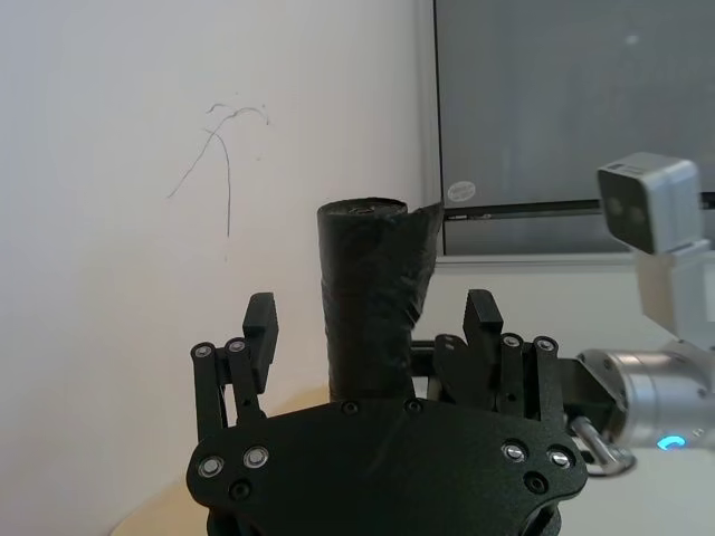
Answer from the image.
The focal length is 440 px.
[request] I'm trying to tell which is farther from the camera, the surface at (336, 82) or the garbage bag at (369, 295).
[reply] the surface at (336, 82)
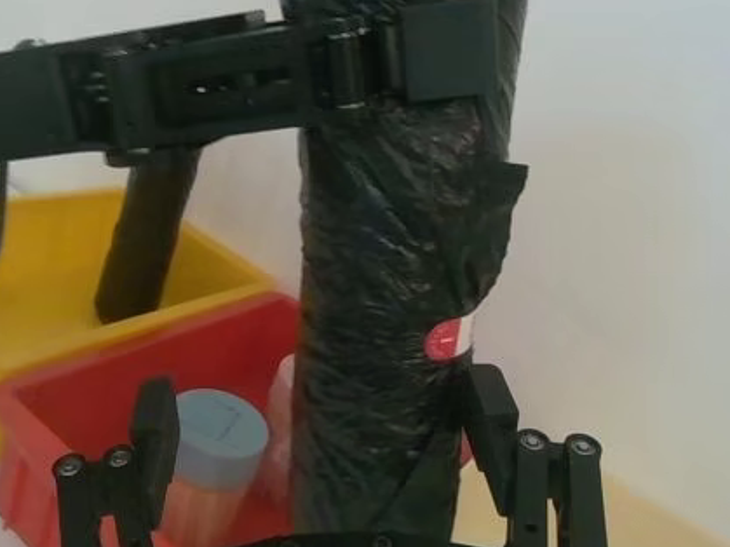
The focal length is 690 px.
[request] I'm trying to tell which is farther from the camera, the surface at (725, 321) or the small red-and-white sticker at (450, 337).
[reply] the surface at (725, 321)
